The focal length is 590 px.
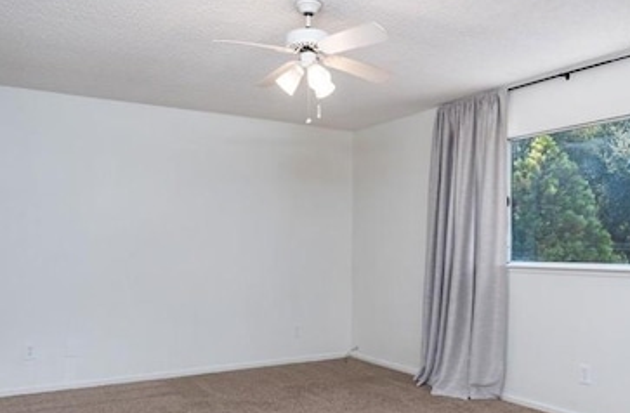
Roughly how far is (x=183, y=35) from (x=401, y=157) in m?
2.74

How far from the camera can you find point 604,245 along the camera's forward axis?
3936 millimetres

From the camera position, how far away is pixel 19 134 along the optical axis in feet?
15.5

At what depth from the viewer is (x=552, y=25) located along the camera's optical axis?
3.32 m

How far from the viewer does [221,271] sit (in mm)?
5519

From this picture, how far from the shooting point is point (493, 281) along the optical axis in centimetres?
448

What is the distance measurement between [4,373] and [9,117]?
2.01 metres

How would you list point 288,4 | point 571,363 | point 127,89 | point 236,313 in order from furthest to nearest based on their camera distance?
point 236,313 > point 127,89 > point 571,363 > point 288,4

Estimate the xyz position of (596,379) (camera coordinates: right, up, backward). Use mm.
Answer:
(1880, -1156, -3830)

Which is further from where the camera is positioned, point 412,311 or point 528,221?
point 412,311

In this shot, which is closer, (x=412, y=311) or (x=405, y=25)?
(x=405, y=25)

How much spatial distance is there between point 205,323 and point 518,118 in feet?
10.5

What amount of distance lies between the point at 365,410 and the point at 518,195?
2022 mm

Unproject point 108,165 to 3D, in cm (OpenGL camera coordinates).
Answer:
(-174, 33, -505)

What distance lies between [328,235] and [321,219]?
0.18 m

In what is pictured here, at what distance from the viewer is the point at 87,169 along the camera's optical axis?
4961 mm

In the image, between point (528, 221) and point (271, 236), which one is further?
point (271, 236)

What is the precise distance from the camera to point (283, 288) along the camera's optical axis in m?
5.85

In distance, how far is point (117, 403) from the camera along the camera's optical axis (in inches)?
169

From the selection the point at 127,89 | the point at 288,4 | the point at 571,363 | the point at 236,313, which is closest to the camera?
the point at 288,4

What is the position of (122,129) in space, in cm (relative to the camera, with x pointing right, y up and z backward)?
(-164, 64, -513)

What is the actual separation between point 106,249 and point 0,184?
3.04ft

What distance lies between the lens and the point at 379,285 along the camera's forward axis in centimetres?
589
